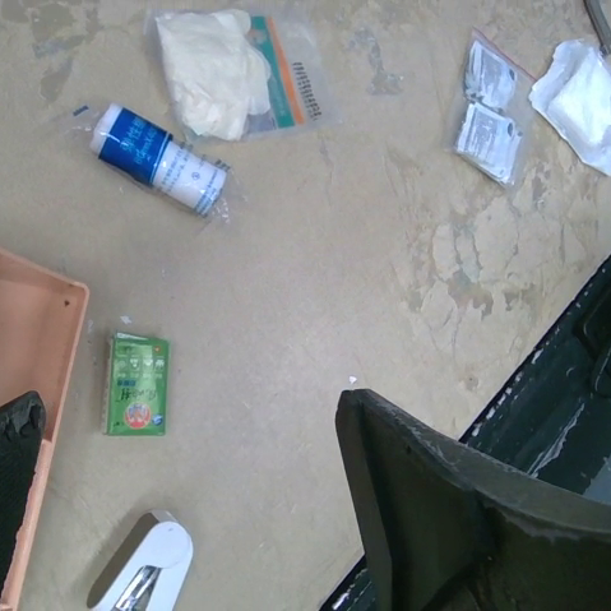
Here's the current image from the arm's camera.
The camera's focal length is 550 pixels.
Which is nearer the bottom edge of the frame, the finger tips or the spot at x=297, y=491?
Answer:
The spot at x=297, y=491.
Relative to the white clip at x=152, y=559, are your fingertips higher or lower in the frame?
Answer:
Higher.
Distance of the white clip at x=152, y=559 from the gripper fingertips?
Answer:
196 mm.
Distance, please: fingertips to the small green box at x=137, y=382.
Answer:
176 mm.
